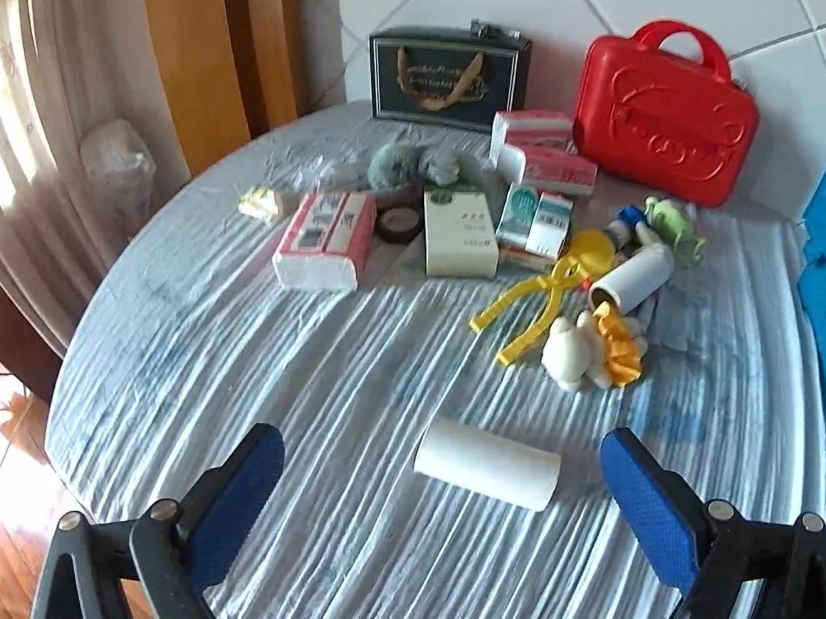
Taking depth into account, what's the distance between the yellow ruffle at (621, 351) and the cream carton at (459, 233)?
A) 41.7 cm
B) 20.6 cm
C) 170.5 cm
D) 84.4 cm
B
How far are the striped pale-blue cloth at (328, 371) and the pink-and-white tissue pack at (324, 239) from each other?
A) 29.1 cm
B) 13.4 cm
B
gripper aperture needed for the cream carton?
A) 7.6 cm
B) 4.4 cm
A
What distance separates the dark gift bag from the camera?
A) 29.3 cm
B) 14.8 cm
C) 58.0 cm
C
